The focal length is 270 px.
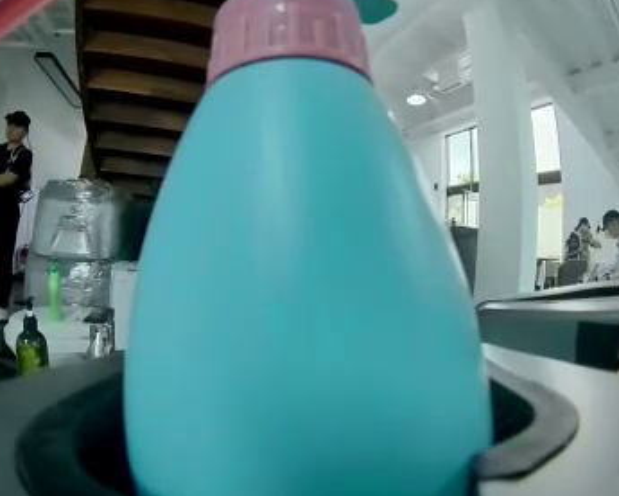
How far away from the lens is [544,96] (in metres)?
4.523

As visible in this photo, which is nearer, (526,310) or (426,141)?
(526,310)

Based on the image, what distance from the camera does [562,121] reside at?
13.828ft

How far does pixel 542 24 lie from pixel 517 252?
1871mm

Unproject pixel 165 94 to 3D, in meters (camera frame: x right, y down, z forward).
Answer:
(-0.985, -1.016, 1.542)

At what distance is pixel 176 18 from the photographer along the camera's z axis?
1141 mm

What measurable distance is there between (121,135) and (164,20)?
1029mm

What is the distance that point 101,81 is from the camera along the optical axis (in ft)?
4.427

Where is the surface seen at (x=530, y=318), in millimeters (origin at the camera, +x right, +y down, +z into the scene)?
(102, 36, 105)

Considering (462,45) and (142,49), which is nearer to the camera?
(142,49)

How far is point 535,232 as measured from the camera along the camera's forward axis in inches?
43.13

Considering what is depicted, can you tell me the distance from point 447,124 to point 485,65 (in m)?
6.889

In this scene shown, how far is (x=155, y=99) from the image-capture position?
1.646m

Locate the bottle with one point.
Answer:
(307, 367)

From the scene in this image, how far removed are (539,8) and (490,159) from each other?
1.393 meters

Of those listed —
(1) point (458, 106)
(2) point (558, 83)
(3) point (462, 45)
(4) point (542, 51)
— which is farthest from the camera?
(1) point (458, 106)

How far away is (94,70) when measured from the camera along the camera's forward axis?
1.309 m

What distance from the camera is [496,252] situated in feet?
3.770
